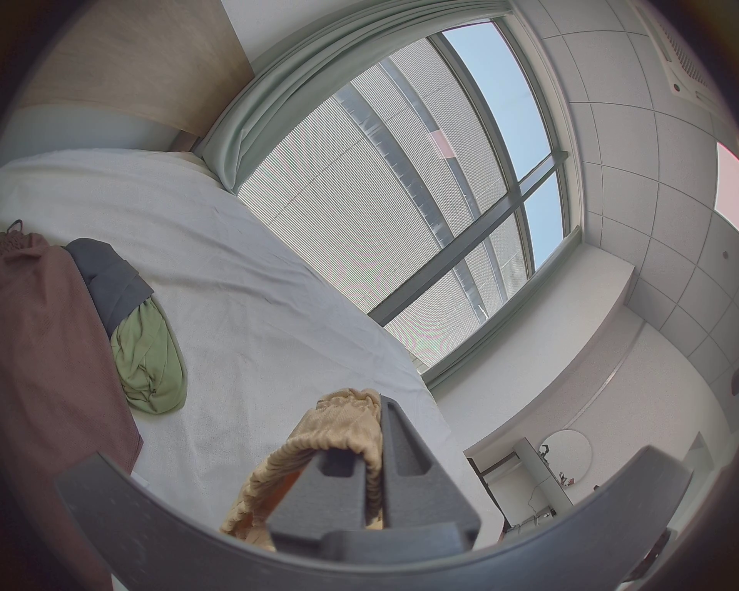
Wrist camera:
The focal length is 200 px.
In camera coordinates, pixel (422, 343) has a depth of 184.5 centimeters.
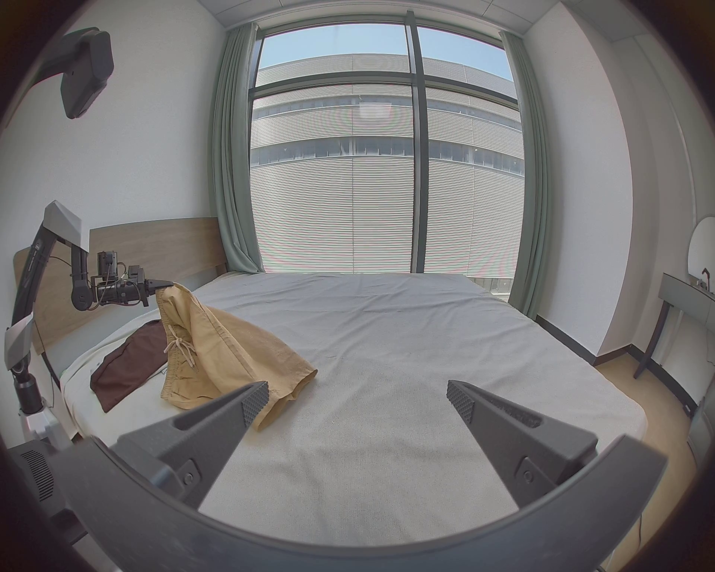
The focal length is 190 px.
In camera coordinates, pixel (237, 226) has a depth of 132.7 centimeters.
